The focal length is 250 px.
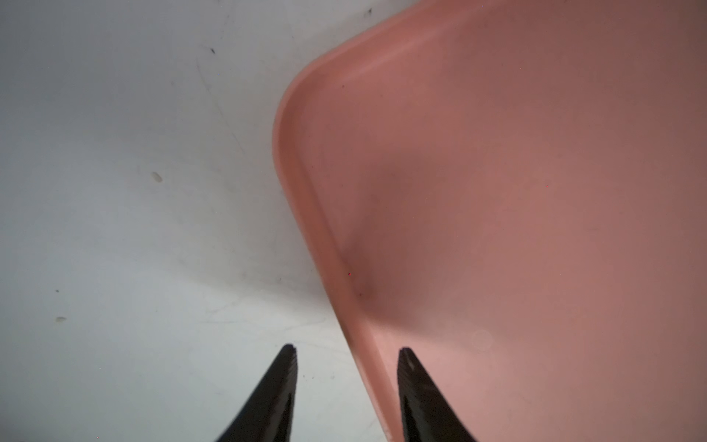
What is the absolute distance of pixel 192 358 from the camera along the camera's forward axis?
0.449ft

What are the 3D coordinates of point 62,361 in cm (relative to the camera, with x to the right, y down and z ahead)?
(-16.9, 8.1, 14.6)

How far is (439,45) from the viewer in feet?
0.327

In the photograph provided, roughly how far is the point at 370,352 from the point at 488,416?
0.063 metres

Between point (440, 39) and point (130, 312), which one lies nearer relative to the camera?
point (440, 39)

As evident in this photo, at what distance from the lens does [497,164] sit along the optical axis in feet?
0.336

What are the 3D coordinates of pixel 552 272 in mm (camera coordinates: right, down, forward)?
(87, 22, 105)

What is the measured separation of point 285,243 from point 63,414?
177 mm

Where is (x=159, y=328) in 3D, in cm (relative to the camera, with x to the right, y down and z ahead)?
(-10.4, 5.8, 13.6)

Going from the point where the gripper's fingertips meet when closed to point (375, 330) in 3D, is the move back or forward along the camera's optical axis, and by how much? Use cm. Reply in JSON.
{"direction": "forward", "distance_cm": 2.5}

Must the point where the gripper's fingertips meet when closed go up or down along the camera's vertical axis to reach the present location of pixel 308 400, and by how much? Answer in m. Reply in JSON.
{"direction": "down", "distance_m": 0.042}

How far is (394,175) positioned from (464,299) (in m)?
0.061

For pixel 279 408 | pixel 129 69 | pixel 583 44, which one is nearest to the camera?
pixel 279 408

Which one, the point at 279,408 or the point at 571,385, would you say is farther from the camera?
the point at 571,385

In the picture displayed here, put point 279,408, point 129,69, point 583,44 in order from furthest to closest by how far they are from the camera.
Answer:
point 129,69, point 583,44, point 279,408

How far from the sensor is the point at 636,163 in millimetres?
97

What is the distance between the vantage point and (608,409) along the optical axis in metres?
0.111

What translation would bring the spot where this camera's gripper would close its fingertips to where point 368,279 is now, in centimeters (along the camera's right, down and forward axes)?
(0.9, -2.2, 2.2)

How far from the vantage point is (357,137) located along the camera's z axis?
0.109m

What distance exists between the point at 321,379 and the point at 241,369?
0.045 meters

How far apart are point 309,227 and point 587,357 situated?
13.4cm

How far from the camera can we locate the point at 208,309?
0.132 meters

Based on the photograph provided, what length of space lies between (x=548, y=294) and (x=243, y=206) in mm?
143

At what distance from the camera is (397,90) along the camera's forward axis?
0.104m

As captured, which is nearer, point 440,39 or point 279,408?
point 279,408

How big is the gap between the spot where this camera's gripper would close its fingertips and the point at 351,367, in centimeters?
4.0

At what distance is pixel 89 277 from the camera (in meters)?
0.136
